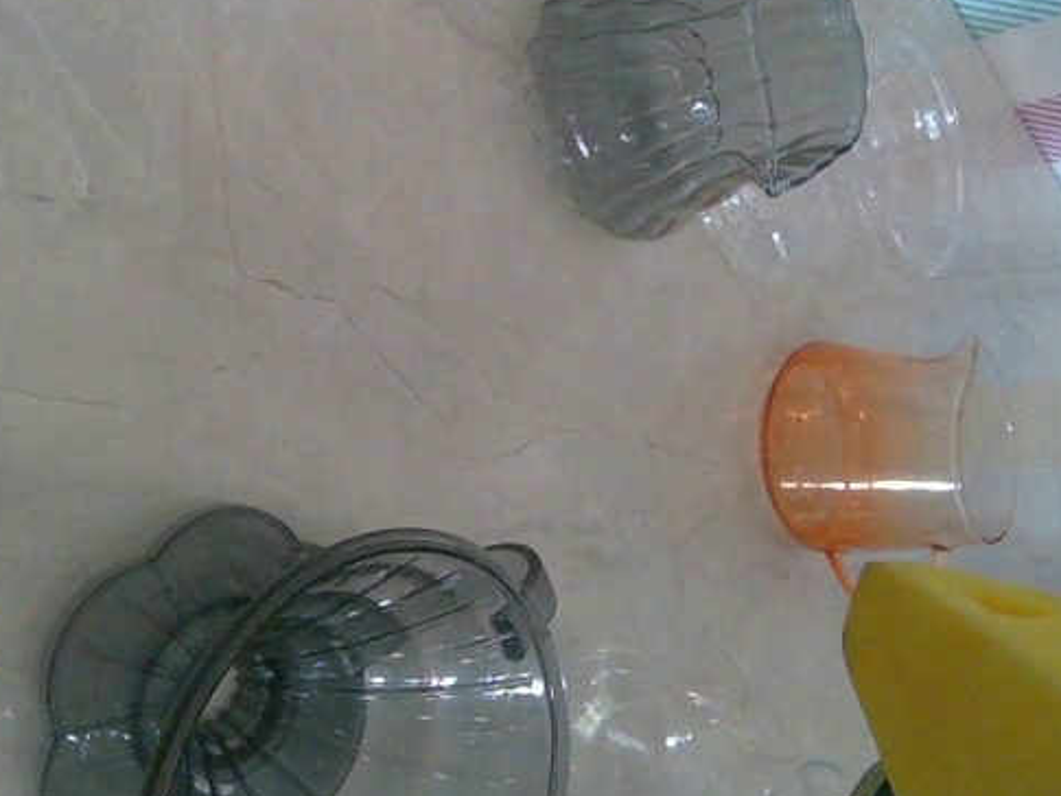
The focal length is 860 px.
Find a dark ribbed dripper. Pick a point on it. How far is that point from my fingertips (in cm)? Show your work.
Where the fingertips would meet: at (416, 610), depth ≈ 9.3 cm
Dark ribbed dripper: at (302, 687), depth ≈ 22.7 cm
Forward = object depth − fingertip depth = 22.7 − 9.3 = 13.4 cm
Right of the fingertips ≈ -2.9 cm
Down from the fingertips ≈ 7.2 cm
Total distance = √(forward² + right² + down²) = √(13.4² + (-2.9)² + 7.2²) = 15.5 cm
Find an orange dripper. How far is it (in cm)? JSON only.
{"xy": [871, 447], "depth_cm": 38.0}
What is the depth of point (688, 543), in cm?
37.2
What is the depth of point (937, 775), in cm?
7.9
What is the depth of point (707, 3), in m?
0.279
